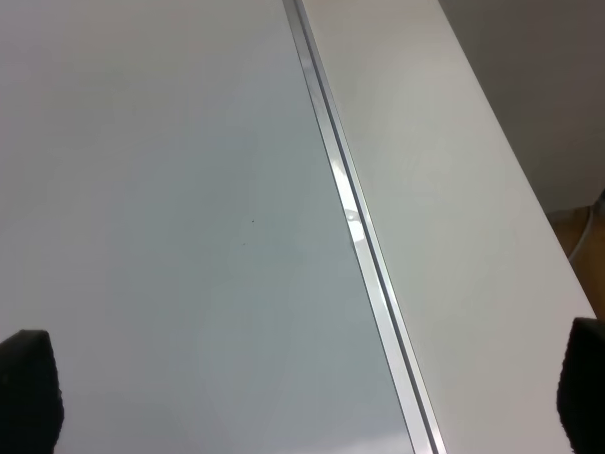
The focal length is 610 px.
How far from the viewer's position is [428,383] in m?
0.364

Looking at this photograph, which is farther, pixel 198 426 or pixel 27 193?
pixel 27 193

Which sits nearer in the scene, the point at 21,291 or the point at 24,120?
the point at 21,291

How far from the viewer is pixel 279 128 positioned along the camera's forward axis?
492 mm

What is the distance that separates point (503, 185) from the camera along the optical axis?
0.463 meters

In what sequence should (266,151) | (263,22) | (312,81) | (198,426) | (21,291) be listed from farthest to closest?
(263,22)
(312,81)
(266,151)
(21,291)
(198,426)

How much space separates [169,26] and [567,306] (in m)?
0.414

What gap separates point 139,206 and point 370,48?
0.262 metres

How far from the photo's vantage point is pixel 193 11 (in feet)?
1.914

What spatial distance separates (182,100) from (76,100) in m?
0.085

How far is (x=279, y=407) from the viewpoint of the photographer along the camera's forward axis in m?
0.351

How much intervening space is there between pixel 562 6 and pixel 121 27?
55.3 centimetres

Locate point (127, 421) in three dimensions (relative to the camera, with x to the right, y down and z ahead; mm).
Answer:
(-98, 109, 342)

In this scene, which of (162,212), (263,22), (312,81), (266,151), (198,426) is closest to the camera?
(198,426)

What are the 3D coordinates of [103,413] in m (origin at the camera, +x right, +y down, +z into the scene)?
(-0.112, 0.105, 0.344)

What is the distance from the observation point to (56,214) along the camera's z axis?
428mm

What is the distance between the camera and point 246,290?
0.398 metres

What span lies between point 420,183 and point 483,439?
0.192 meters

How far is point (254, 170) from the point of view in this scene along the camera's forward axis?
46.4 centimetres

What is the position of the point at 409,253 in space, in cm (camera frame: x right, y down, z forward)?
(7.4, 1.8, 42.2)

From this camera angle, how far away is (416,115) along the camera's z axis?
19.95 inches

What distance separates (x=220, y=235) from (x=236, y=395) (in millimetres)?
117
